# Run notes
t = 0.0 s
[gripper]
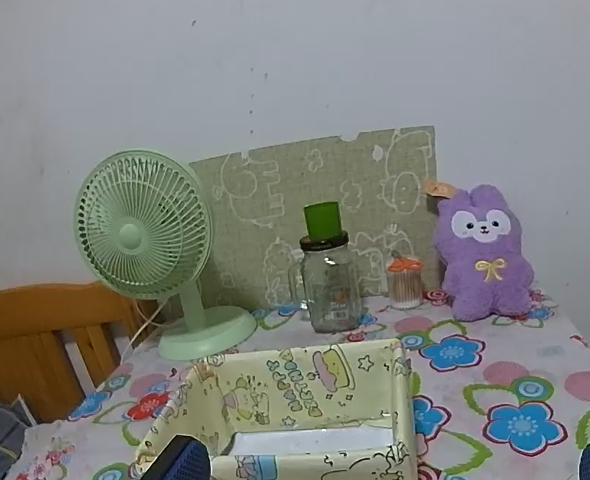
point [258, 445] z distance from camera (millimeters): 398
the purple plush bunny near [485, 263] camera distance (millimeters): 587
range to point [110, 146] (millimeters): 809
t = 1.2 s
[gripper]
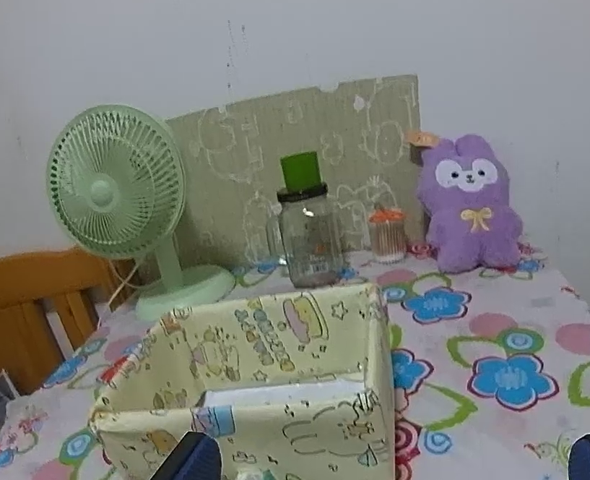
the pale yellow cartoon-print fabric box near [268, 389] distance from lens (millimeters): 388
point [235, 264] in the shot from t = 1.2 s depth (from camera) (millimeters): 807
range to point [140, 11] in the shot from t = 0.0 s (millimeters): 738
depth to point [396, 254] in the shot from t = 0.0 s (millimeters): 749
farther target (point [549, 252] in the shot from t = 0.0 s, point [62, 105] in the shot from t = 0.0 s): point [62, 105] in the shot from t = 0.0 s
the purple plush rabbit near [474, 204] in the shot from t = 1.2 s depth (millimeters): 574
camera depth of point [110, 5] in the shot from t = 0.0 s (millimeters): 745
